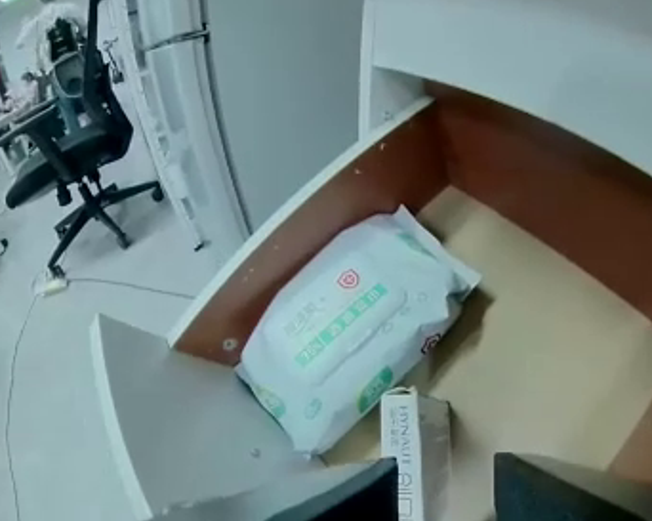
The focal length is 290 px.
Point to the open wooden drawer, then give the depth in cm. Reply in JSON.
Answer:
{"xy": [578, 350], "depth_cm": 15.9}

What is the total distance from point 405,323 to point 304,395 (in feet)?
0.303

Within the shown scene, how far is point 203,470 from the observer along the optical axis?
14.9 cm

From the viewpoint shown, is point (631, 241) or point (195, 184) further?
point (195, 184)

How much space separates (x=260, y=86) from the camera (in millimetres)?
519

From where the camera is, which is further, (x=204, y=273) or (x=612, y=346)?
(x=204, y=273)

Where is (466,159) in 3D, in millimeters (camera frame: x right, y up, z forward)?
(120, 98, 241)

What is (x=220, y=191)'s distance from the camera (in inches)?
23.45

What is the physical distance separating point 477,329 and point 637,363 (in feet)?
0.473

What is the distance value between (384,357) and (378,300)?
0.141 feet

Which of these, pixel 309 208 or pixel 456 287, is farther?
pixel 309 208

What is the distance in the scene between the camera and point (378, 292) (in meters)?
0.214

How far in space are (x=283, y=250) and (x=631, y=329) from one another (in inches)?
11.66

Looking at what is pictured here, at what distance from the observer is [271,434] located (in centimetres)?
22.3

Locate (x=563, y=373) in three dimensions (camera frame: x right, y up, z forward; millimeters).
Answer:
(179, -83, 158)

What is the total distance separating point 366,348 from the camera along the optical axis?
20.0cm

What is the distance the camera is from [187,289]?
104.5 centimetres

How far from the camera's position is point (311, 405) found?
200 mm
